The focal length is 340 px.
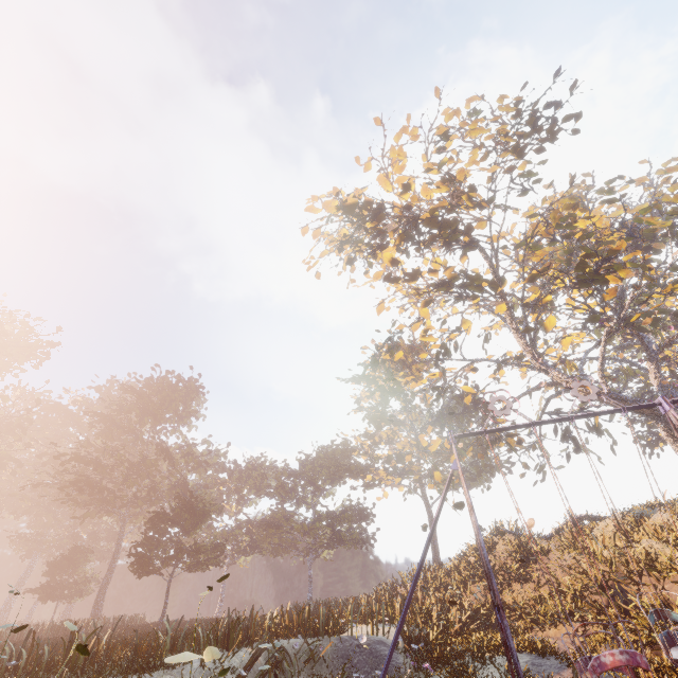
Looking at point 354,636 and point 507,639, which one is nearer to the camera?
point 507,639

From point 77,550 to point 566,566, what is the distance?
159 ft

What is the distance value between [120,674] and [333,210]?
813 inches

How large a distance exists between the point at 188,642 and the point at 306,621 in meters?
5.12

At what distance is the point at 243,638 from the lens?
12.3m

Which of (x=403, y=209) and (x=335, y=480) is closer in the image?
(x=403, y=209)

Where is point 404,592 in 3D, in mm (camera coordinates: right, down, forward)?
(4165, 16220, 21672)

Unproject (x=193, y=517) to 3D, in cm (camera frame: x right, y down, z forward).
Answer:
(-1162, 1424, 2705)

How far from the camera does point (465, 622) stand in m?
16.1

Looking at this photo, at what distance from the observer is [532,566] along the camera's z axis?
18953mm

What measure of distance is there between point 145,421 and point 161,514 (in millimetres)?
18437

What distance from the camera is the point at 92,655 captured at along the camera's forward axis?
9617 millimetres

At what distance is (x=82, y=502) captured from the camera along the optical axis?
38594 millimetres

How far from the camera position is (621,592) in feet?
44.8

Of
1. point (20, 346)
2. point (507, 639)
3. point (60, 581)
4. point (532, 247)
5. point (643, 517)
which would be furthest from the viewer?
point (20, 346)

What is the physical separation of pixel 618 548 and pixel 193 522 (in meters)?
28.0

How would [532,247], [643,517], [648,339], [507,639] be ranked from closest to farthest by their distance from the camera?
[507,639]
[643,517]
[532,247]
[648,339]

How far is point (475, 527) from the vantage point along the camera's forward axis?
9312 mm

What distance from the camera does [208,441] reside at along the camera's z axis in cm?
4503

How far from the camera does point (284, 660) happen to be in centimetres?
1116

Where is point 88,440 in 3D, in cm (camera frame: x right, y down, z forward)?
(-3002, 1212, 4062)

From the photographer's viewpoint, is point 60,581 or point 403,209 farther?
point 60,581

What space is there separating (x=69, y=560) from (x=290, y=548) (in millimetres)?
25228
